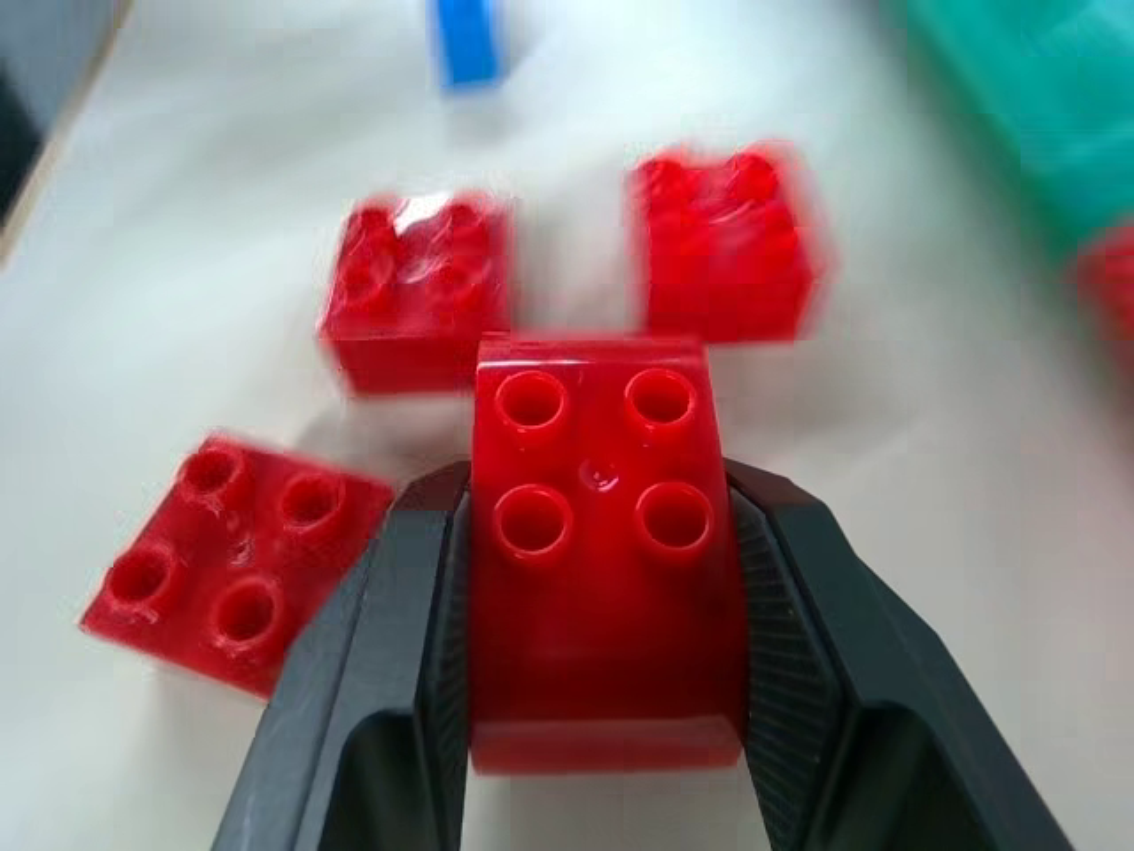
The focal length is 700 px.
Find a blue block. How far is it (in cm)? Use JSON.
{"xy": [470, 52], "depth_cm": 19.7}
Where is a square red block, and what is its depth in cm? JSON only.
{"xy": [422, 266], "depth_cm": 13.4}
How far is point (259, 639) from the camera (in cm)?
9.2
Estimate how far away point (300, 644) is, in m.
0.063
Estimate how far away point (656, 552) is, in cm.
7.5
